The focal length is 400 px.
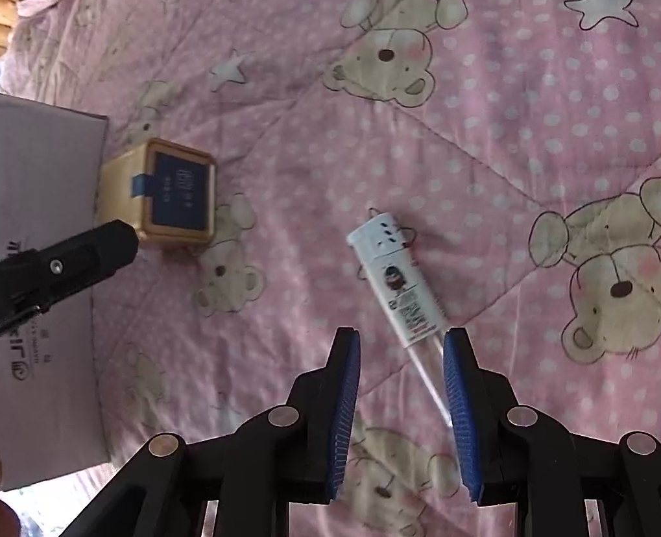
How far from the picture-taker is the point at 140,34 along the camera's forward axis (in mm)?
261

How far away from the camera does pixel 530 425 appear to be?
0.072 metres

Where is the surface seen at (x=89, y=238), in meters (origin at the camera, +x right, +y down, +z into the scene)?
(-0.096, -0.009, 0.137)

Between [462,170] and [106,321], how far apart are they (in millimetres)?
279

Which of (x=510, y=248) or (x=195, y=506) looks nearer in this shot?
(x=195, y=506)

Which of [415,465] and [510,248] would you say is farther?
[415,465]

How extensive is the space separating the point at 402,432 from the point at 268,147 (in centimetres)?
13.8

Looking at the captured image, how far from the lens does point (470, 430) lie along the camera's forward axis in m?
0.076

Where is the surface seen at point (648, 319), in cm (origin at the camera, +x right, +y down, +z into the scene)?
(10.1, 1.9, 9.9)

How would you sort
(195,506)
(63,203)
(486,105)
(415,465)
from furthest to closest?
(63,203), (415,465), (486,105), (195,506)

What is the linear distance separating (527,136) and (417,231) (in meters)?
0.052

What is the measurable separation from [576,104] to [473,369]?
95 mm

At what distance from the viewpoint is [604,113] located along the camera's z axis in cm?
10.3

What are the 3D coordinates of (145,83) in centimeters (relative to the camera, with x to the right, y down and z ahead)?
(-14.0, -12.8, 24.8)

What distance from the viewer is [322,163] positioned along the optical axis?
6.46 inches

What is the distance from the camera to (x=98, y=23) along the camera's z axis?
0.315m

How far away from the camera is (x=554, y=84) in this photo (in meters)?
0.112

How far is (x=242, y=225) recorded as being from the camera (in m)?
0.190

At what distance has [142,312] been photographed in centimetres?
24.5

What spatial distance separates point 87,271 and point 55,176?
180 millimetres

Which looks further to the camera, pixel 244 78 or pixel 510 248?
pixel 244 78

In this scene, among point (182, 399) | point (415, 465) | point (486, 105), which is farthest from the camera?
point (182, 399)

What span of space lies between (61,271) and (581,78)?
0.199 meters
